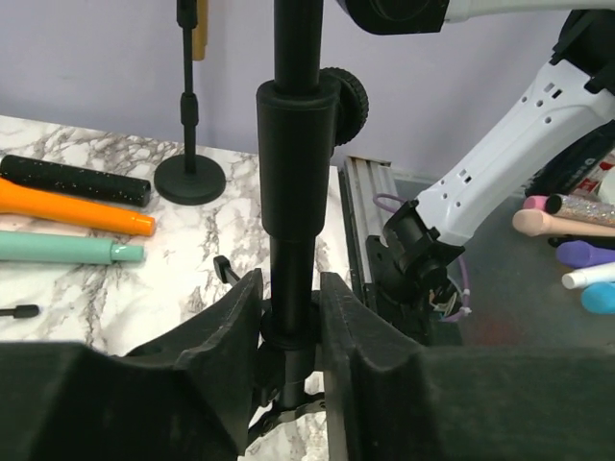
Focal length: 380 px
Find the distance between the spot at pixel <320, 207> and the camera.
Approx. 10.7 centimeters
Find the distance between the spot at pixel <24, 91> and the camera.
Approx. 61.1 centimeters
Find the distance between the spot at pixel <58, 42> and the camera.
Approx. 56.1 centimeters
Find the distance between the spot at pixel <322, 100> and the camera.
Approx. 8.7 centimeters
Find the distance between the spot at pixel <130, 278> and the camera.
Approx. 46.9 centimeters
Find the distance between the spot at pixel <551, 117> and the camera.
Approx. 32.6 centimeters
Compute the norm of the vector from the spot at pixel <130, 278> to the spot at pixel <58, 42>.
Approx. 38.8 centimeters
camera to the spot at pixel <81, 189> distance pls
Approx. 51.4 centimeters
